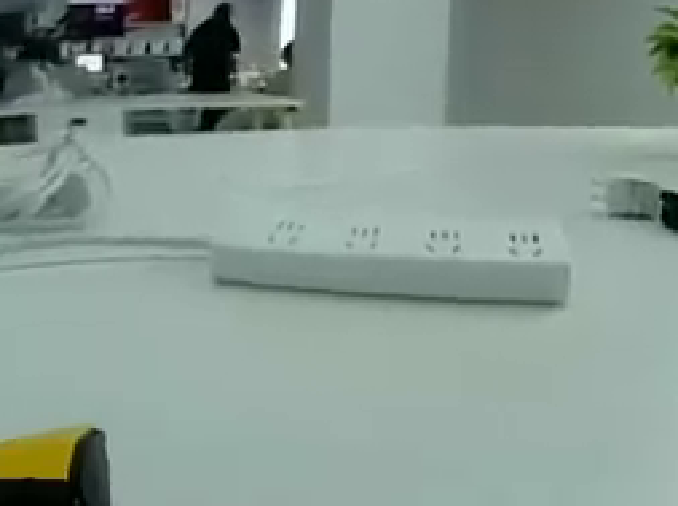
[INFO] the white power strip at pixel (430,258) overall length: 19.7 centimeters
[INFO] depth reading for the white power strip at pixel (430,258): 29.7 centimeters
